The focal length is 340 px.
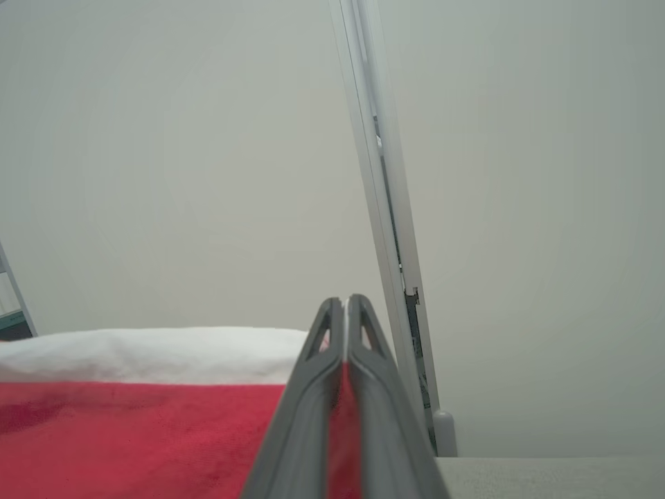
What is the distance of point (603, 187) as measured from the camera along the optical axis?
19.91 inches

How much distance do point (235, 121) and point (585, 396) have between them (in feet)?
2.635

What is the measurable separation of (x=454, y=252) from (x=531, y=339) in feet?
0.672

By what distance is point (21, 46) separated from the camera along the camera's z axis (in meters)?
0.762

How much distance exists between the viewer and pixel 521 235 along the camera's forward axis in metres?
0.553

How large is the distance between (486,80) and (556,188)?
19.6cm

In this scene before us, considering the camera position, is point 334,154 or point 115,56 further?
point 115,56

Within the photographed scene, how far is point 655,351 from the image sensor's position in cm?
51.8

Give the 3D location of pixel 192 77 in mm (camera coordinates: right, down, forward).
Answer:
(-259, -319, 664)

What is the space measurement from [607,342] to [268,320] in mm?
620

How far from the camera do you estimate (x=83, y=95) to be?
0.740 meters

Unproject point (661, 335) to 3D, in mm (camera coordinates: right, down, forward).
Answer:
(529, 137, 512)

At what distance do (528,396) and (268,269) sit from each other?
548 millimetres

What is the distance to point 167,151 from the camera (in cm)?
70.9

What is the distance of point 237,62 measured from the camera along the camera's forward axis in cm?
63.6

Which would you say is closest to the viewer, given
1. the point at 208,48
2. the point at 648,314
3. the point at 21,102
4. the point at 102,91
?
the point at 648,314

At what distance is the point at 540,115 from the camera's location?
0.516 m

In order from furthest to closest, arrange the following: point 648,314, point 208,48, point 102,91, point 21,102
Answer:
point 21,102
point 102,91
point 208,48
point 648,314

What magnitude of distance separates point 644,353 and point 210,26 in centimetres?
93.0

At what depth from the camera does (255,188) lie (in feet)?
2.197

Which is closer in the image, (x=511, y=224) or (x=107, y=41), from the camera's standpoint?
(x=511, y=224)

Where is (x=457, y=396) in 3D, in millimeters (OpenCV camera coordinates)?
(243, 287, 638)

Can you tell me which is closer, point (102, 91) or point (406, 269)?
point (406, 269)
